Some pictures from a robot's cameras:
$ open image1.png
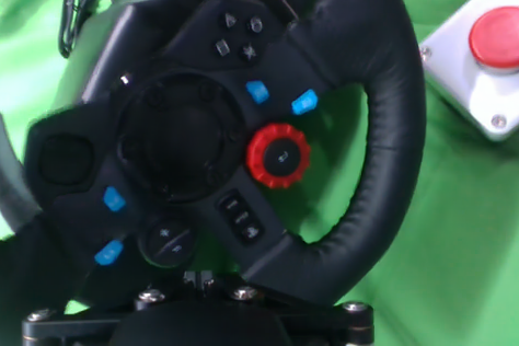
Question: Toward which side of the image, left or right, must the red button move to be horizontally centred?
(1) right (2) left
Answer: 2

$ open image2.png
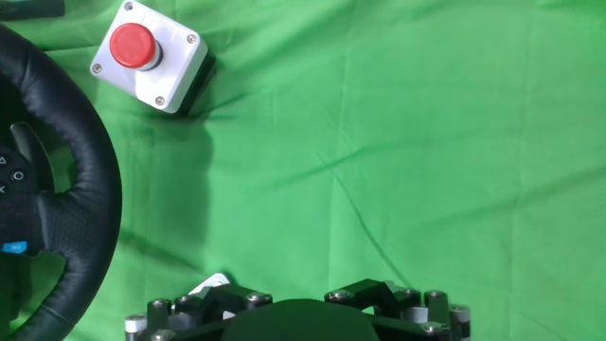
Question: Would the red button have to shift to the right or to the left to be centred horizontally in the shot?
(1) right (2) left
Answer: 1

